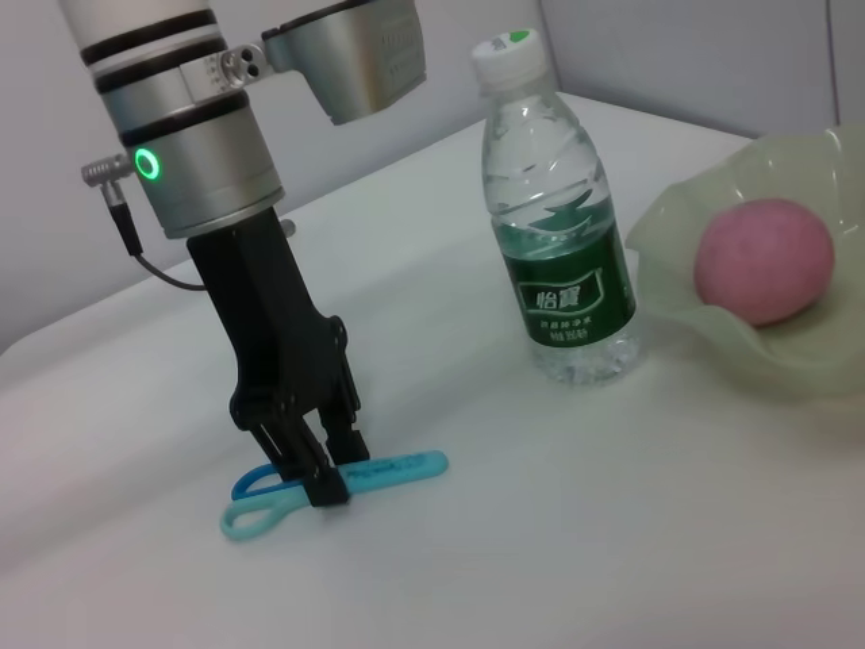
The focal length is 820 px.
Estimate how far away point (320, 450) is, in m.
0.40
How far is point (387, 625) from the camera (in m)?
0.34
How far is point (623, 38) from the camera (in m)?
0.73
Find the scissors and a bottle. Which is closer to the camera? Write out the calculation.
Scissors: pixel (368, 476), depth ≈ 42.3 cm
Bottle: pixel (545, 176), depth ≈ 37.1 cm
Comparison: 37.1 < 42.3
Closer: bottle
